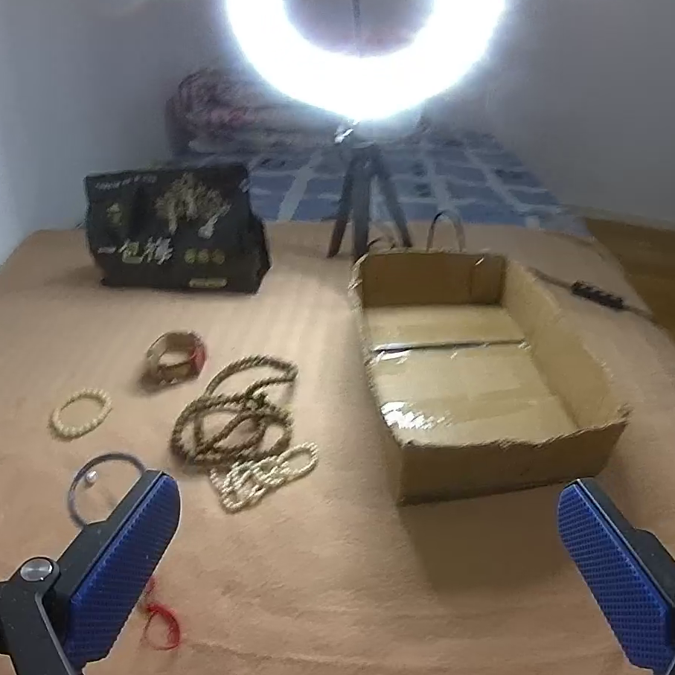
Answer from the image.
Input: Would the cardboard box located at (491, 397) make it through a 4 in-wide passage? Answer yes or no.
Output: No
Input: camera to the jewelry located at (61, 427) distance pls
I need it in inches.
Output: ~13.2 in
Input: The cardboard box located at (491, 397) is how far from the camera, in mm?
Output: ~375 mm
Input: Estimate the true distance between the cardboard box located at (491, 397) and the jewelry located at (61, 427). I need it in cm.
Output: ~37.6 cm
